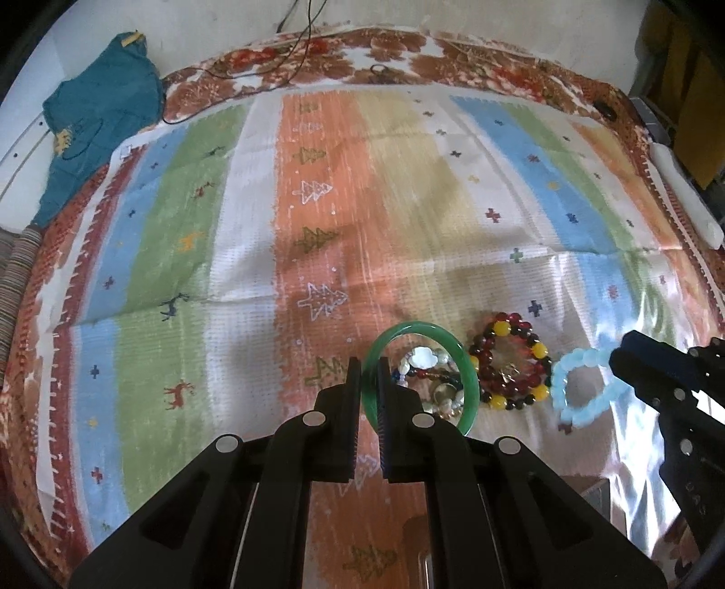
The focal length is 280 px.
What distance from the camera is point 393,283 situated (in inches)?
9.43

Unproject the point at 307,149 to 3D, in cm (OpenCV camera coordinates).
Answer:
(-7.7, -19.2, 31.6)

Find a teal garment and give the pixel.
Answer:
(99, 113)

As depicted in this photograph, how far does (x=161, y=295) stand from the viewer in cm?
22.2

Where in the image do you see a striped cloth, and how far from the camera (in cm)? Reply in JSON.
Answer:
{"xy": [316, 204], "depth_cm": 27.6}

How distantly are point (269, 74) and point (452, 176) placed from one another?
0.49 metres

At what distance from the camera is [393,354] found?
0.21 metres

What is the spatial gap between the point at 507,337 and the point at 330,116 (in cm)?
38.2

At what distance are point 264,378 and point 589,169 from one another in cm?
61.1

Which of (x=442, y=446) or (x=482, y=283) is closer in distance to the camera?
(x=442, y=446)

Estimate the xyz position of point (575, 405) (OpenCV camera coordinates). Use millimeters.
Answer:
(189, 97, 187)

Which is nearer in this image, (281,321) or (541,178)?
(281,321)

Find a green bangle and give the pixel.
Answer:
(426, 330)

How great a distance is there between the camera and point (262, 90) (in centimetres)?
41.2

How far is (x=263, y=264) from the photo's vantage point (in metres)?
0.24

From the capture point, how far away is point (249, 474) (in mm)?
61

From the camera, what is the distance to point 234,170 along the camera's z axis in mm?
297

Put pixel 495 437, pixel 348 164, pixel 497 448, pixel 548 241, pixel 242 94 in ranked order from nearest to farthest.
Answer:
pixel 497 448 → pixel 495 437 → pixel 548 241 → pixel 348 164 → pixel 242 94

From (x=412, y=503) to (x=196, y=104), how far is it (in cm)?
74.1

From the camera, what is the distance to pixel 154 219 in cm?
26.8
